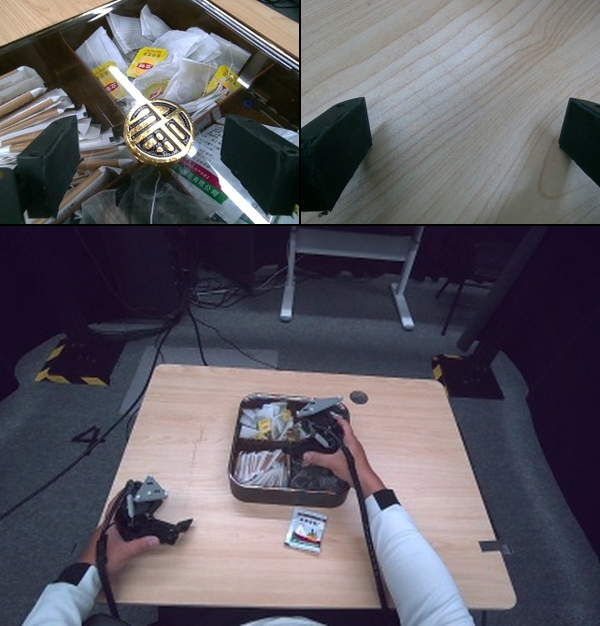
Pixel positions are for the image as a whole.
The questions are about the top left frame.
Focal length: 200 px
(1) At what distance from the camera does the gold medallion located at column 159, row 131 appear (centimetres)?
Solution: 9.4 cm
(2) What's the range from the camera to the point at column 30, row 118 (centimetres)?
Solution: 13.8 cm
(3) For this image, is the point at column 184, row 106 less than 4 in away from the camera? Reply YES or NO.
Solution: NO
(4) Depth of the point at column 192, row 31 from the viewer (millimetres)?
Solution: 185 mm
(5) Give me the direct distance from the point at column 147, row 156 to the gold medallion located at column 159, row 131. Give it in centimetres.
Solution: 1.3 cm
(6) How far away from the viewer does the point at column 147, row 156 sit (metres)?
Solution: 0.088 m
